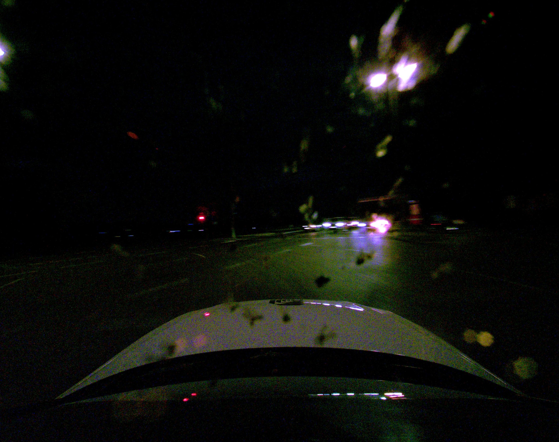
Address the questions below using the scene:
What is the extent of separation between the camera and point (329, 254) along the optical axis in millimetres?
8859

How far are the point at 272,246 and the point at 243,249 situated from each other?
1869 mm

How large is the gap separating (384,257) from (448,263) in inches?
72.1

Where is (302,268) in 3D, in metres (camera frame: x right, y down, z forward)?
(0.62, 1.52, 6.66)

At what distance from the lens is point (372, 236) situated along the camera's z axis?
15825 mm

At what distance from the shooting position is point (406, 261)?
268 inches

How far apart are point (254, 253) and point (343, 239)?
737cm

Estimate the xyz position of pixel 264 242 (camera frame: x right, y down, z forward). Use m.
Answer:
(-1.40, 1.65, 15.37)

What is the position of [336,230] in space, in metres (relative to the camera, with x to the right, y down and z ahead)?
(6.40, 1.28, 25.32)

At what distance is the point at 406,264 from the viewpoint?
256 inches

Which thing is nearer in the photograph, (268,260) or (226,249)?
(268,260)

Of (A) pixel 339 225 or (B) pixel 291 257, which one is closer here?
(B) pixel 291 257

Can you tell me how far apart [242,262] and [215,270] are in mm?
1345

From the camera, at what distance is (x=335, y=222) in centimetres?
2351

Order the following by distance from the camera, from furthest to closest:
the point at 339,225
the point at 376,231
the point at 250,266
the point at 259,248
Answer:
the point at 339,225 → the point at 376,231 → the point at 259,248 → the point at 250,266

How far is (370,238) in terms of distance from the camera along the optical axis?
14.5m

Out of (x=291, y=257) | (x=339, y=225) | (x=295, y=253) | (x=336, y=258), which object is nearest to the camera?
(x=336, y=258)

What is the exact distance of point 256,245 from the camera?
45.3 ft

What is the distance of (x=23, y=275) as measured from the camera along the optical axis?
25.1 feet

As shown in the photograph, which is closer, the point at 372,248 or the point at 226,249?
the point at 372,248

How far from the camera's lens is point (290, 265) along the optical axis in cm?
719

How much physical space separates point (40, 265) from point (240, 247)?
9299 millimetres

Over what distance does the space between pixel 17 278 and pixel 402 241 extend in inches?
652
